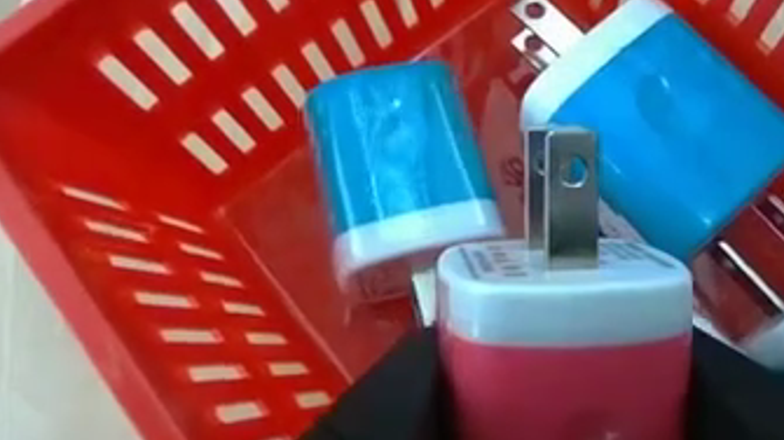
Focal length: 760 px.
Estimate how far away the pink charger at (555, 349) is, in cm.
8.7
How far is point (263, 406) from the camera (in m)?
0.115
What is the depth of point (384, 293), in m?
0.132
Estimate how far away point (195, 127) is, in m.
0.137
